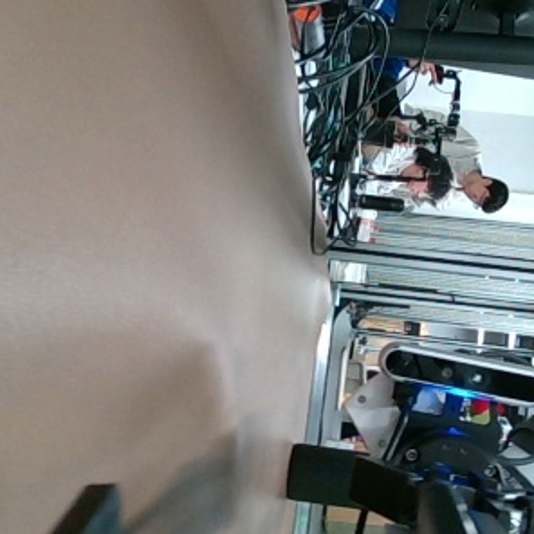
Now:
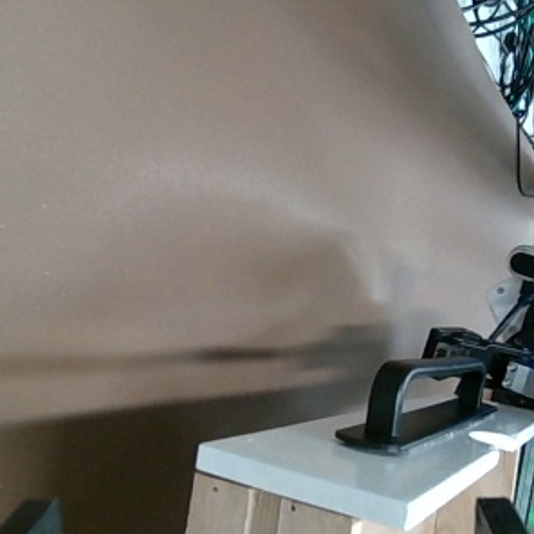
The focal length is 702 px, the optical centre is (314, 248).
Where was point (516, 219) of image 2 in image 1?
[309, 280]
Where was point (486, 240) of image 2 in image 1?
[292, 311]
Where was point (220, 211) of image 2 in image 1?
[95, 351]
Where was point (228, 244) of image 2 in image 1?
[101, 395]
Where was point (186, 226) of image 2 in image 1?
[56, 387]
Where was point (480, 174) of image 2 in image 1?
[291, 239]
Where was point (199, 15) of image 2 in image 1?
[86, 55]
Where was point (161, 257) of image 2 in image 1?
[23, 448]
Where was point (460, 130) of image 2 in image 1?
[283, 195]
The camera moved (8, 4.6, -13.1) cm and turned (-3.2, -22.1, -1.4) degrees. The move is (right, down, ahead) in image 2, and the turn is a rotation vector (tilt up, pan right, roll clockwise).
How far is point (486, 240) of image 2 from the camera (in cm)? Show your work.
Match in image 1: (292, 311)
Lens distortion: small
With the camera's turn undone = (292, 311) rotated by (3.2, 22.1, 1.4) degrees = (572, 277)
Disparity in x = 572 - 486 = 86 px
Pixels from centre = 572 - 314 = 258 px
Depth = (focal length · move right - pixels from centre · move ahead) / disparity = (702 · 8 - 258 · (-13.1)) / 86 = (5616 - (-3379.8)) / 86 = 8995.8 / 86 = 104.6 cm
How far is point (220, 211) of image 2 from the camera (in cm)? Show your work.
Match in image 1: (95, 351)
Lens distortion: small
With the camera's turn undone = (95, 351) rotated by (3.2, 22.1, 1.4) degrees = (371, 305)
Disparity in x = 371 - 220 = 151 px
Pixels from centre = 371 - 314 = 57 px
Depth = (focal length · move right - pixels from centre · move ahead) / disparity = (702 · 8 - 57 · (-13.1)) / 151 = (5616 - (-746.7)) / 151 = 6362.7 / 151 = 42.1 cm
